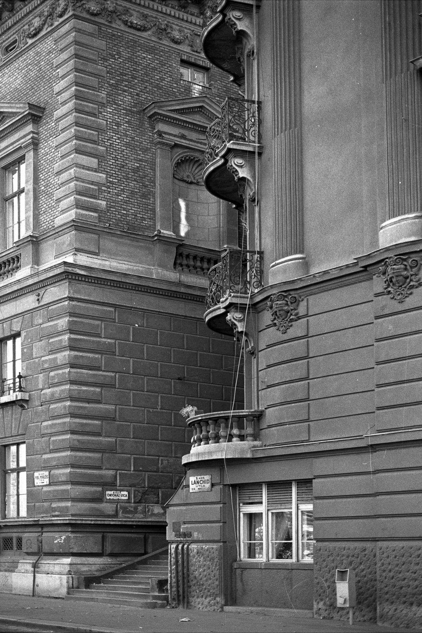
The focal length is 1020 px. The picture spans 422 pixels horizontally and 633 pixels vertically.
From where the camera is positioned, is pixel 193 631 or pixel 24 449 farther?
pixel 24 449

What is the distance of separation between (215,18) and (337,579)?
13798mm

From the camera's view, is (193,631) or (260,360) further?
(260,360)

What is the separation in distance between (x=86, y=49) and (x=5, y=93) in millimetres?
4109

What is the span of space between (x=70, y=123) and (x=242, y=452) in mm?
12422

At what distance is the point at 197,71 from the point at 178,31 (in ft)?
4.91

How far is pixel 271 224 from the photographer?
23.2 m

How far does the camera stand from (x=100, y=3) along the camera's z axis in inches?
1220

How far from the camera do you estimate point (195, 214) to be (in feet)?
107

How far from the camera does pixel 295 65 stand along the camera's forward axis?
2280 cm

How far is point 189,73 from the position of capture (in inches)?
1320

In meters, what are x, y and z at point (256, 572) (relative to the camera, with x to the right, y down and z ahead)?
(0.98, 5.53, 22.05)

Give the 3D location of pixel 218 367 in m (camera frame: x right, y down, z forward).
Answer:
(0.23, 1.59, 31.84)

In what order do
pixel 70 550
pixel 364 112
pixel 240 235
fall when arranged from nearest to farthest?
pixel 364 112 → pixel 70 550 → pixel 240 235

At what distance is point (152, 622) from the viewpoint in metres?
19.8

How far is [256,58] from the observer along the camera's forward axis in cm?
2427

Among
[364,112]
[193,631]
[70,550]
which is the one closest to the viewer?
[193,631]

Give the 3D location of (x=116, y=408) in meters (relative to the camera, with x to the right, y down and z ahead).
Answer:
(-2.70, 2.63, 29.28)

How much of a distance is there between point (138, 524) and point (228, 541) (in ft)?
22.8

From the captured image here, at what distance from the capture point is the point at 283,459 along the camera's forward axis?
2177 cm

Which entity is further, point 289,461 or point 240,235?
point 240,235

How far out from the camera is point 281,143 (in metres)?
22.8

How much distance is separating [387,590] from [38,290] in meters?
15.0
